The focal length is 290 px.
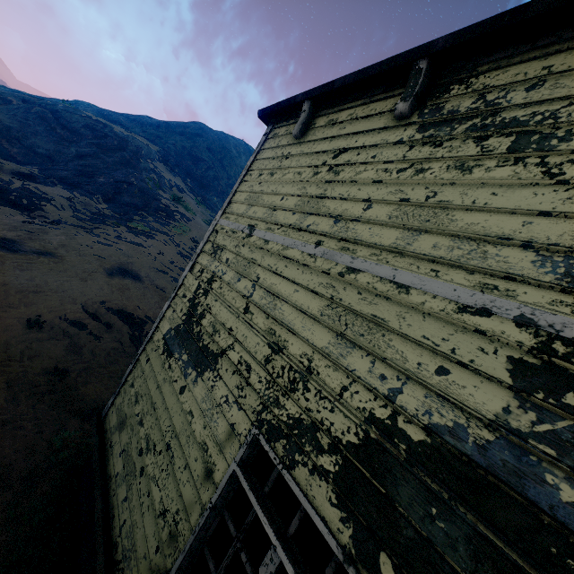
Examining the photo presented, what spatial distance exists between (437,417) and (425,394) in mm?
137

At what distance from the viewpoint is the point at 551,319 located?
1.45m

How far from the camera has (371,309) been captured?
2197 mm

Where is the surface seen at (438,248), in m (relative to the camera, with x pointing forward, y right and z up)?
(2.03, 1.07, 0.27)

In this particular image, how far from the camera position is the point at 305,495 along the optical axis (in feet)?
6.38

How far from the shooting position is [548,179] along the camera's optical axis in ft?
5.65

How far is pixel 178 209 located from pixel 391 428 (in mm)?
25055

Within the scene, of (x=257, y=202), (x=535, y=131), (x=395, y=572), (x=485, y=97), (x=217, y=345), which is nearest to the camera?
(x=395, y=572)

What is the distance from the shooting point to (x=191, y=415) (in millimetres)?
3236

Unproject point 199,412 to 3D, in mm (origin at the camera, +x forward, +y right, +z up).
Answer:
(3180, -969, -1386)

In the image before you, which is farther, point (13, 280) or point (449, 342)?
point (13, 280)

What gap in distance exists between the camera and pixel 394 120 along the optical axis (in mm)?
2920

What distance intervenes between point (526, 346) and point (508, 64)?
226cm

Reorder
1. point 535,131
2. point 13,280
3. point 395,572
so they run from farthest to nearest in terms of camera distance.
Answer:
point 13,280 → point 535,131 → point 395,572

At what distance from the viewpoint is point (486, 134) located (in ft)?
7.06

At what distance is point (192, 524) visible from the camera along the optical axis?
2553 millimetres

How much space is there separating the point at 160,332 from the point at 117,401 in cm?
139

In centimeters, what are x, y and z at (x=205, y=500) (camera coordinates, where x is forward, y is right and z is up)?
(256, -73, -190)

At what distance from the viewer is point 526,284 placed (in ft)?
5.25

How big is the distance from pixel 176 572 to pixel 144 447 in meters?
1.54

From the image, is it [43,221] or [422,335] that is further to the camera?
[43,221]

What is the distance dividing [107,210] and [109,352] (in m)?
14.2

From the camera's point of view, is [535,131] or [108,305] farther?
[108,305]
